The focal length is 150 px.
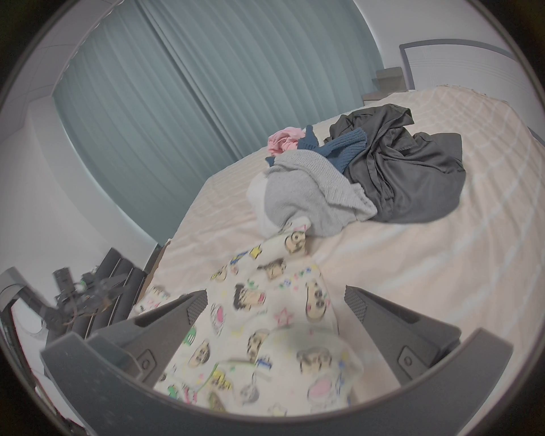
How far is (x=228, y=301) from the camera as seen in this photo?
0.759 ft

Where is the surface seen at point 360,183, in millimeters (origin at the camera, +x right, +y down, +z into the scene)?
(157, -62, 234)

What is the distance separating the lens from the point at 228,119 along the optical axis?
3.438ft

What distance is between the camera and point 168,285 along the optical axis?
0.35 meters

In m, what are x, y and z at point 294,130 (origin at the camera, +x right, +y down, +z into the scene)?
(0.063, -0.247, 0.374)

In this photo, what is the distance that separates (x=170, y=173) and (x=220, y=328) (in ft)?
5.11

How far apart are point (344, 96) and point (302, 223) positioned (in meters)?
1.48

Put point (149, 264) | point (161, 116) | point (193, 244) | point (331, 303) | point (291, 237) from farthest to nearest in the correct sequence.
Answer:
point (149, 264)
point (161, 116)
point (193, 244)
point (291, 237)
point (331, 303)

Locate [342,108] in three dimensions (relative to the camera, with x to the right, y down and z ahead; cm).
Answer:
(64.4, -100.3, 107.6)

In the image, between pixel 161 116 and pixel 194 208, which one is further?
pixel 161 116

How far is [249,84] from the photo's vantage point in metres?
0.90

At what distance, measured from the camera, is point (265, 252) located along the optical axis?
21.8cm

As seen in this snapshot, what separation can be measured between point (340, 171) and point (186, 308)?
0.29 metres

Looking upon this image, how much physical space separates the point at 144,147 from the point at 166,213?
2.611 feet

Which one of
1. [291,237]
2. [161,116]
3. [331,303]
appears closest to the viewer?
[331,303]

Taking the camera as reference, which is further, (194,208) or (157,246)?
(157,246)

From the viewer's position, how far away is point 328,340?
12.4cm

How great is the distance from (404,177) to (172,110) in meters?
1.54

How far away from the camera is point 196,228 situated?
52.5 cm

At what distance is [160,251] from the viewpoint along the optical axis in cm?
172.8

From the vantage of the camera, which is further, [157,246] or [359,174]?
[157,246]

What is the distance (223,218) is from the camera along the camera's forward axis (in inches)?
18.55

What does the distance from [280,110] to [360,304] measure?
1367 mm
